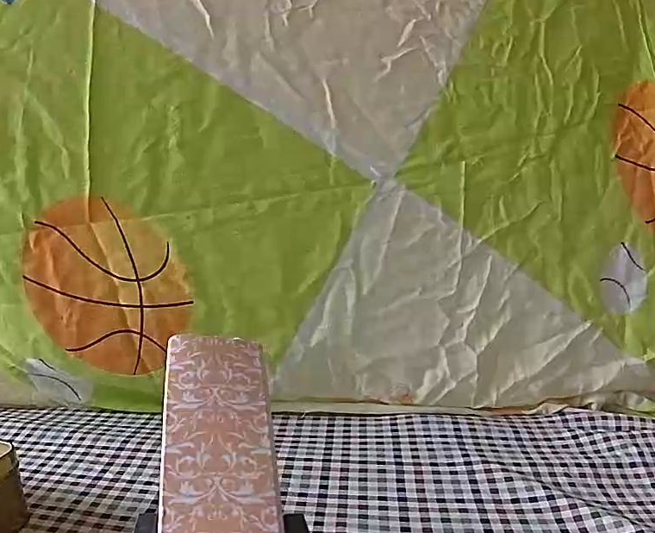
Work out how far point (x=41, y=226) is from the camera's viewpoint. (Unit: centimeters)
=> About 40.8 centimeters from the camera.
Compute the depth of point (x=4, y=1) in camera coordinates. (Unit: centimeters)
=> I'd estimate 38.6 centimeters.
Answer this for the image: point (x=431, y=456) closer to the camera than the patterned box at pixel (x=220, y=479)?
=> Nope
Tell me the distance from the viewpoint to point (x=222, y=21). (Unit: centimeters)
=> Its depth is about 41.4 centimeters.
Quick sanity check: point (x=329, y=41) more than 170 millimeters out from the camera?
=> Yep
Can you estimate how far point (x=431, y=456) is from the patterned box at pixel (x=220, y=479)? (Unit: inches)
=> Around 12.6 inches.
